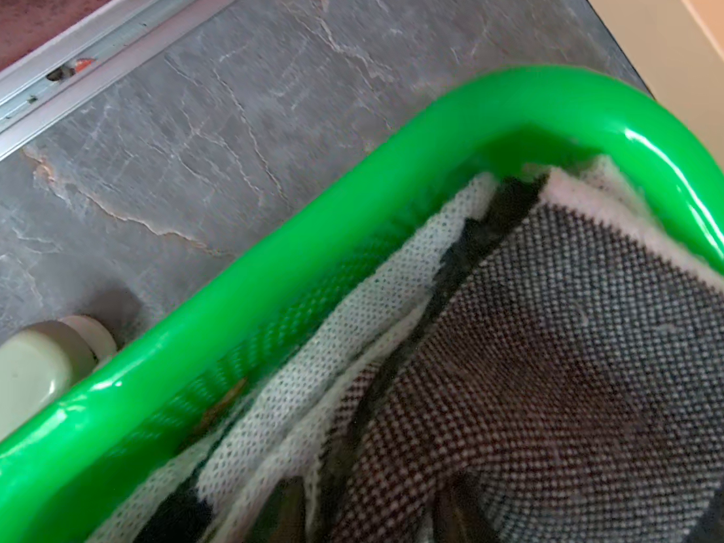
How far forward of the tool tip is the shallow bright green basket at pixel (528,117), along the tool axis?

around 7.4 cm

What up/down adjustment of the end effector, in its own frame, centers it on the shallow bright green basket?

up 6.0 cm

How far laterally do the gripper fingers have to travel to be aligned with the shallow bright green basket?

right 4.8 cm

